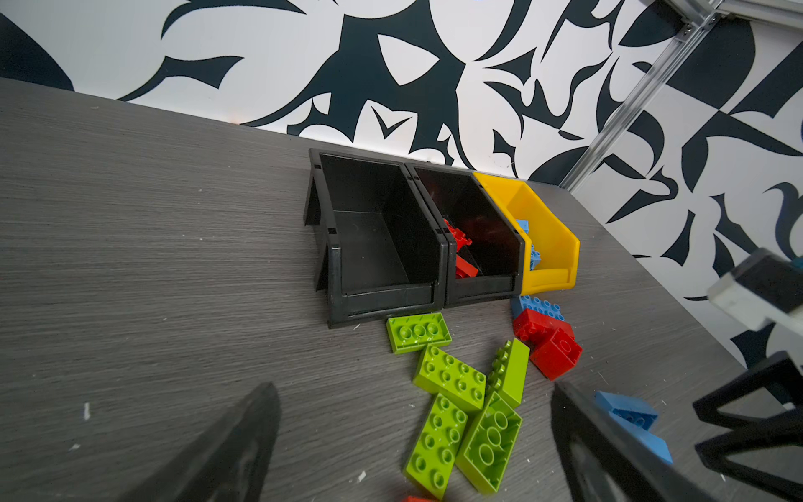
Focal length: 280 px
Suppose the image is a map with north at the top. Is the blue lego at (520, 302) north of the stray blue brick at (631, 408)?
yes
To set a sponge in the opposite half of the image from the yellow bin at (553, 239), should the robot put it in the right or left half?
left
